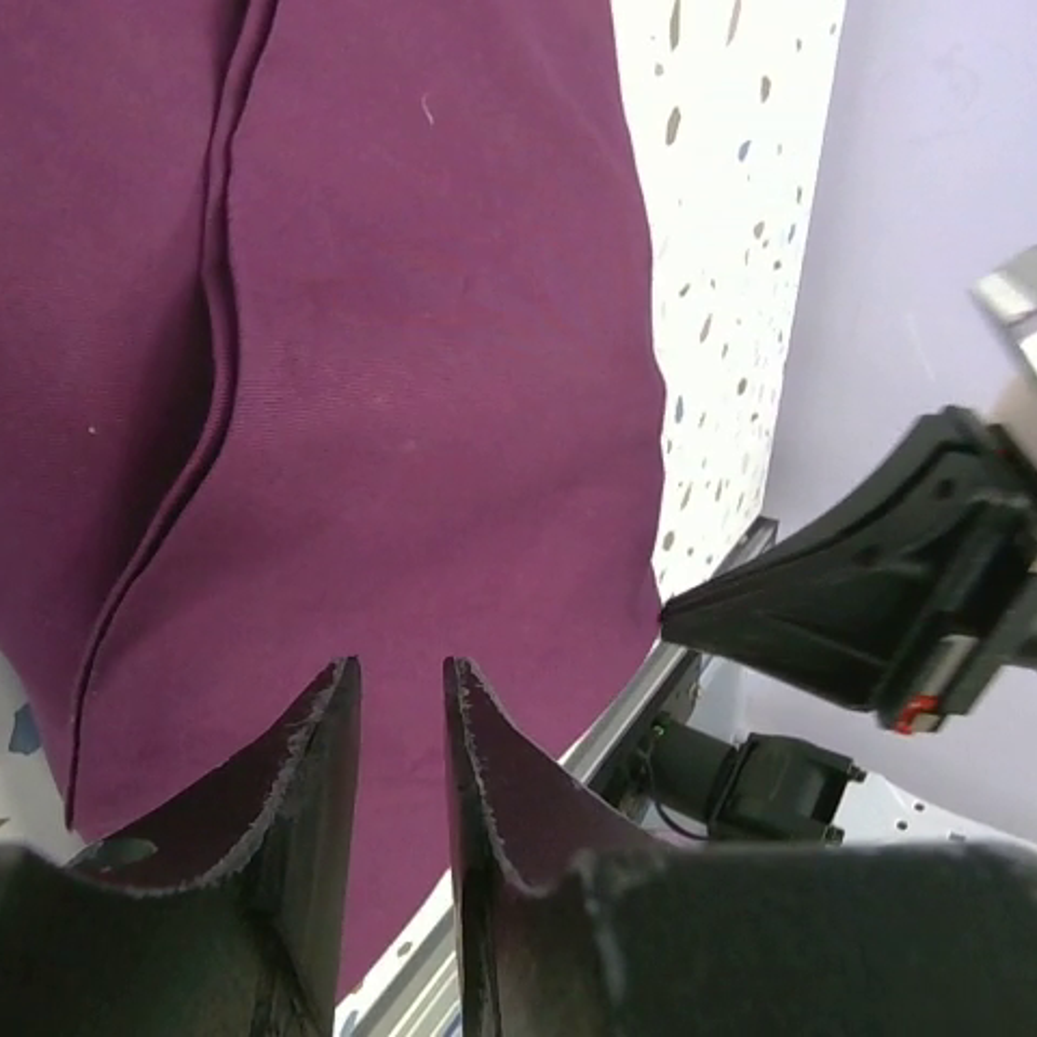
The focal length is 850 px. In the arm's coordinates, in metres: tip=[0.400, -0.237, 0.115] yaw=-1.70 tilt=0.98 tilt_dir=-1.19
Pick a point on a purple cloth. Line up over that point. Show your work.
Purple cloth: at (98, 236)
Where the gripper would land: (218, 580)
Offset right in the picture ≈ -0.007 m
Offset up in the picture ≈ 0.068 m
Picture right, in the arm's axes = (cos(yaw), sin(yaw)) = (cos(-1.70), sin(-1.70)) = (-0.129, -0.992)
Picture up, in the arm's axes = (-sin(yaw), cos(yaw)) = (0.992, -0.129)
Move = offset right * picture right + offset up * picture up = -0.007 * (-0.129, -0.992) + 0.068 * (0.992, -0.129) = (0.068, -0.002) m
Goal = tip + move = (0.400, -0.237) + (0.068, -0.002) = (0.468, -0.239) m
Distance to move = sqrt(0.068^2 + (-0.002)^2) = 0.068 m
Already lined up (within 0.02 m)? 0.068 >= 0.02, so no
